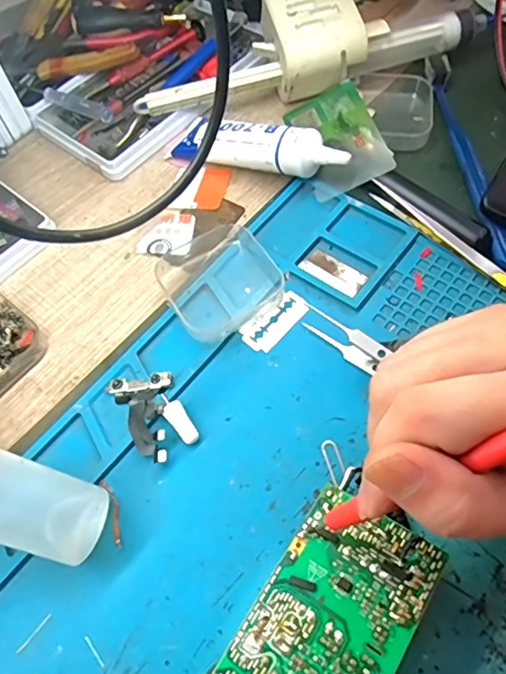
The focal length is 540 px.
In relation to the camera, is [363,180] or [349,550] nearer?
[349,550]

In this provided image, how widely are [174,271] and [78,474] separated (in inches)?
5.30

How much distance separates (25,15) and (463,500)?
1.561 feet

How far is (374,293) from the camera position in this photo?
1.026 feet

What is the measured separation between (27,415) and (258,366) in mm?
131

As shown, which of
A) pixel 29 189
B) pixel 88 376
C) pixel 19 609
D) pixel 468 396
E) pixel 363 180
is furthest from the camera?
pixel 29 189

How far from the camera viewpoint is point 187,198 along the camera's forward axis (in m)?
0.366

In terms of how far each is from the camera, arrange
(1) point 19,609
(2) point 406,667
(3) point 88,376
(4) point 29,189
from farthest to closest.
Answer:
1. (4) point 29,189
2. (3) point 88,376
3. (1) point 19,609
4. (2) point 406,667

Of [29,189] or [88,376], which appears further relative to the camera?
[29,189]

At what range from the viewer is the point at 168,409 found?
0.918 feet

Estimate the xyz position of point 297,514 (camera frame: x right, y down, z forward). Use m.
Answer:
(0.021, 0.084, 0.256)

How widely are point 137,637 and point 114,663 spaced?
0.013 meters

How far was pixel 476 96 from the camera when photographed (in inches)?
15.39

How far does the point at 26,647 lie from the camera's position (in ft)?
0.770

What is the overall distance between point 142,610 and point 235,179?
10.64 inches

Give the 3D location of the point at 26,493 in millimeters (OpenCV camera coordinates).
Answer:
(-97, 67, 230)

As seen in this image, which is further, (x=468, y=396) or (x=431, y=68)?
(x=431, y=68)

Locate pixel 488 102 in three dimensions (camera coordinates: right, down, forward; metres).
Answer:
(0.170, -0.169, 0.388)

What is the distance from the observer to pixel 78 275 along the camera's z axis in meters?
0.345

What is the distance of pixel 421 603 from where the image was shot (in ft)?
0.682

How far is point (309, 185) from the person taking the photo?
0.352m

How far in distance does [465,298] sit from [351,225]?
83mm

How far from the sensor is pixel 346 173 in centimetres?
35.1
